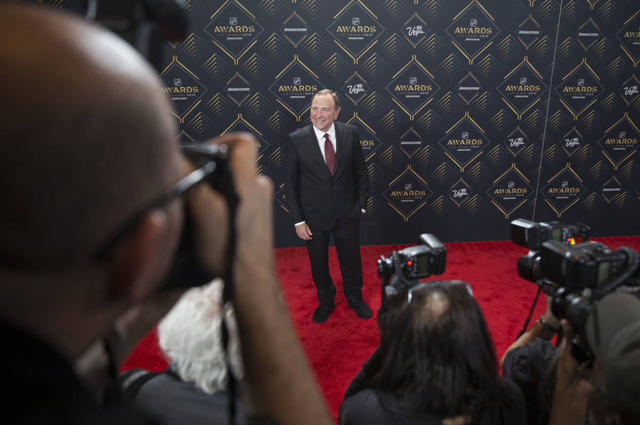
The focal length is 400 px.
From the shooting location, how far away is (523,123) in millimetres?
4484

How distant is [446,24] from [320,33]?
1311mm

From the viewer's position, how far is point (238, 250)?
21.7 inches

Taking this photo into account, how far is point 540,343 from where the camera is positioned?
58.7 inches

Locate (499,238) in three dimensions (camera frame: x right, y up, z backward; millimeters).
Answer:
(2122, -309, -4789)

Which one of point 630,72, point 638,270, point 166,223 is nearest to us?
point 166,223

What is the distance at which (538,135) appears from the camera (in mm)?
4520

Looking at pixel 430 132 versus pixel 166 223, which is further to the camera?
pixel 430 132

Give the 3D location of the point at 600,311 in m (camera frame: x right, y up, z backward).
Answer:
(0.63, -0.22, -0.91)

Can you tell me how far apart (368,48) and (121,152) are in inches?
167

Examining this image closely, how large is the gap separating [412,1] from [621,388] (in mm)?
4168

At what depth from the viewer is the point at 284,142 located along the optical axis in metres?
4.41

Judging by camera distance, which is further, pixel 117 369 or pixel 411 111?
pixel 411 111

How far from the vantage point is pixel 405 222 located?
4.71 meters

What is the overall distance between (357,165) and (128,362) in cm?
217

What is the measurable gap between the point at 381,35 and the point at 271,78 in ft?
4.01

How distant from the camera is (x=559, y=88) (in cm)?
441

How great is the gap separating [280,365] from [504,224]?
4780 millimetres

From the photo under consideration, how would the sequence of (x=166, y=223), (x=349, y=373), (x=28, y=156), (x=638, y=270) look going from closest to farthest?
(x=28, y=156)
(x=166, y=223)
(x=638, y=270)
(x=349, y=373)

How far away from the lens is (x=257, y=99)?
14.1 feet

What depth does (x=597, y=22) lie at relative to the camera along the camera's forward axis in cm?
425

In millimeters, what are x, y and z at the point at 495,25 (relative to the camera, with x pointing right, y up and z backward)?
(1830, 1950, -4230)

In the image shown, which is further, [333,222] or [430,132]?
[430,132]
